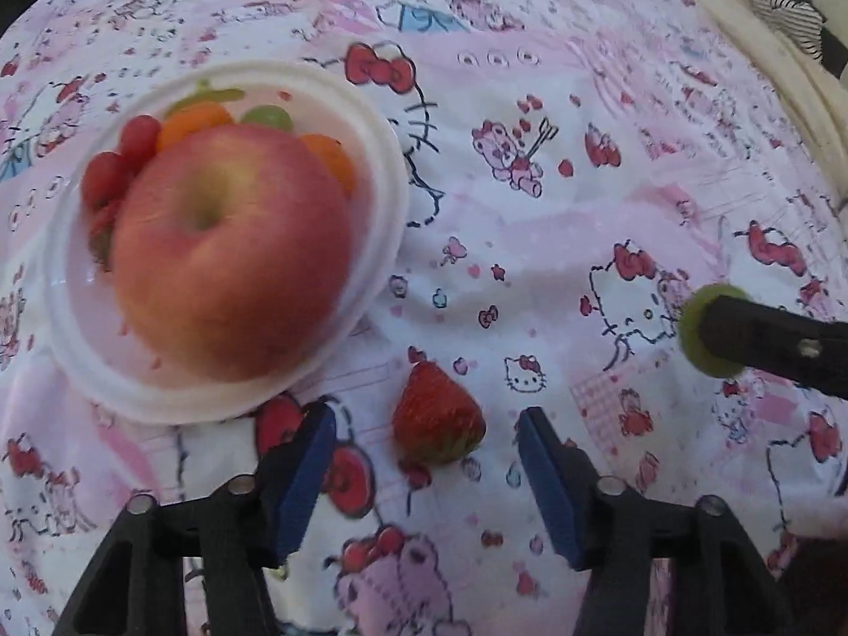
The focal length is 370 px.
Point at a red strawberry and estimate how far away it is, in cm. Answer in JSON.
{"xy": [438, 424], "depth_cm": 12.0}
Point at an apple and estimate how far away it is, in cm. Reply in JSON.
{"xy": [233, 244], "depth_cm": 7.9}
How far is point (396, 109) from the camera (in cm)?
18.0
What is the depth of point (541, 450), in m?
0.091
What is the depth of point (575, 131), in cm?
18.7
